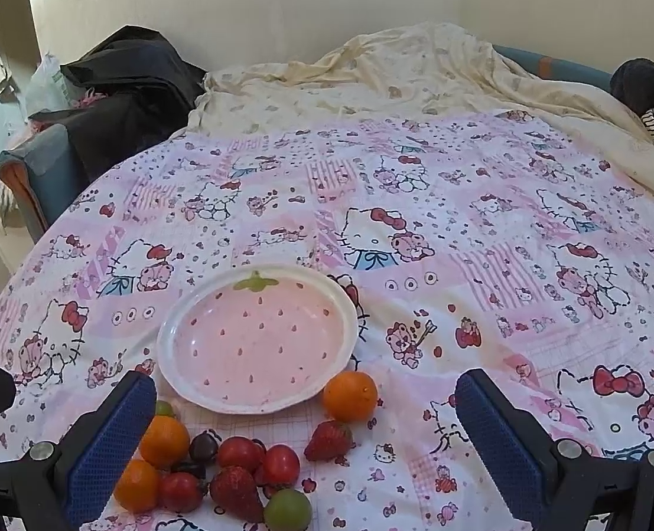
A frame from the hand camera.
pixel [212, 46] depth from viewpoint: 1.350 m
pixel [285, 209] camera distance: 0.549 m
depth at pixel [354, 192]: 0.557 m
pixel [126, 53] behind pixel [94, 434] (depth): 0.934 m
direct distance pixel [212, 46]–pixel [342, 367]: 1.581 m
